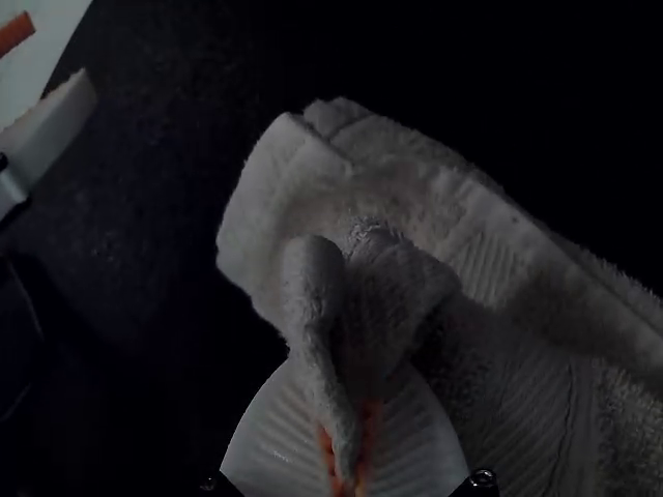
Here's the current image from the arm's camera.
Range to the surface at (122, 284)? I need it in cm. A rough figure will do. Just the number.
28
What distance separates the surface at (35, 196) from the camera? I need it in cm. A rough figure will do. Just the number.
36
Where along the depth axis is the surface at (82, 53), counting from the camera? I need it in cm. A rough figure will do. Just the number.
35
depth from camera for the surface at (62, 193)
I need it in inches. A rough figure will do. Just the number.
13
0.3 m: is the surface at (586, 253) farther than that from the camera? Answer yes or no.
No.
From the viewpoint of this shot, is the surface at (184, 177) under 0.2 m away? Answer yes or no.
No.
